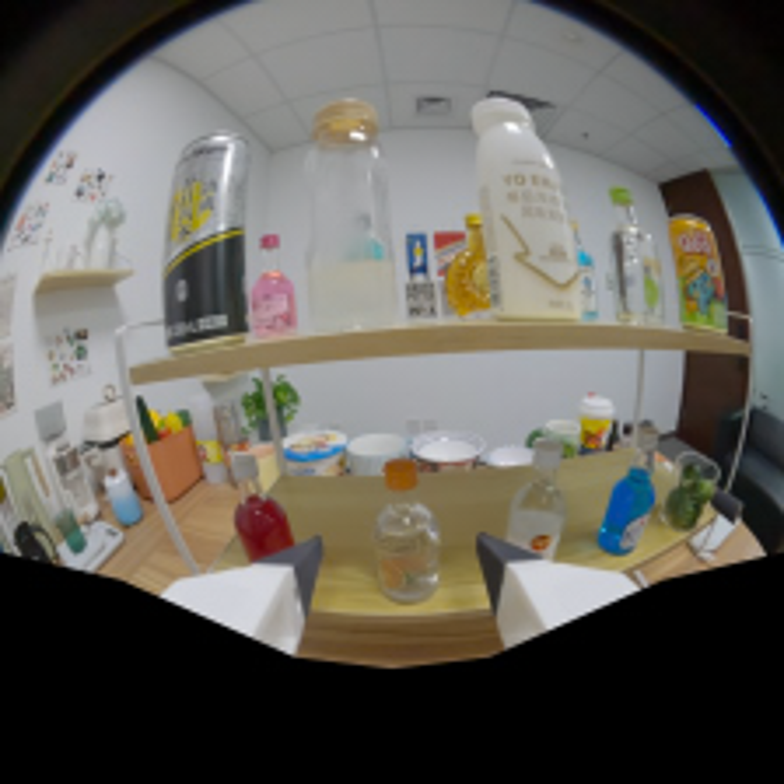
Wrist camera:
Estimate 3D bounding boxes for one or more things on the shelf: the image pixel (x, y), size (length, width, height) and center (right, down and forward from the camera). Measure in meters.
clear bottle with orange cap: [407, 533], [0.038, 0.019, 0.099], [0.009, 0.089, 0.160] m

